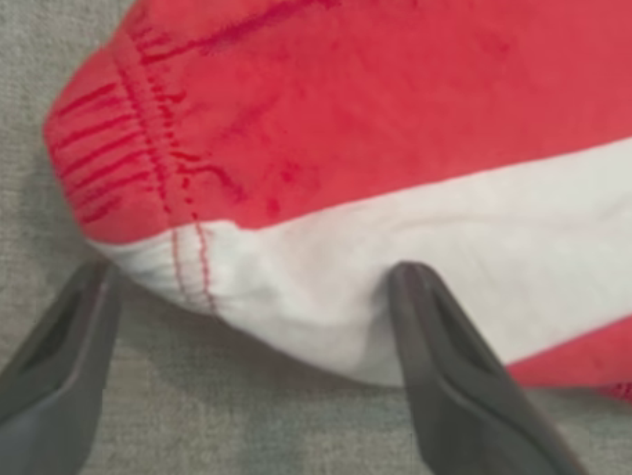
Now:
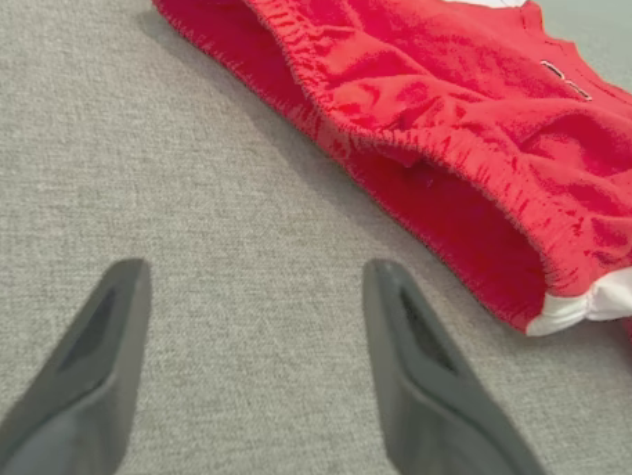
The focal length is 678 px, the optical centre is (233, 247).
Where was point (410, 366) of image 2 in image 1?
on the gripper
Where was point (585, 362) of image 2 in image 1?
out of view
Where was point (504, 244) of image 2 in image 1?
out of view
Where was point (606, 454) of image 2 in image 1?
out of view
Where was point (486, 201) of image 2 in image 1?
out of view
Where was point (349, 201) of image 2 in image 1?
hidden
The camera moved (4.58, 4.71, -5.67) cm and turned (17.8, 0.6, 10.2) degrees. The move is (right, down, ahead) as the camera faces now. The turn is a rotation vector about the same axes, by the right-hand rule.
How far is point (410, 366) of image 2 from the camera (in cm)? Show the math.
In image 1: it moves with the camera, so can't triangulate
Depth by eye ≈ 8.7 cm
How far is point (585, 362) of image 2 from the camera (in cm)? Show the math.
In image 1: out of view, so can't triangulate
Depth by eye ≈ 22.8 cm
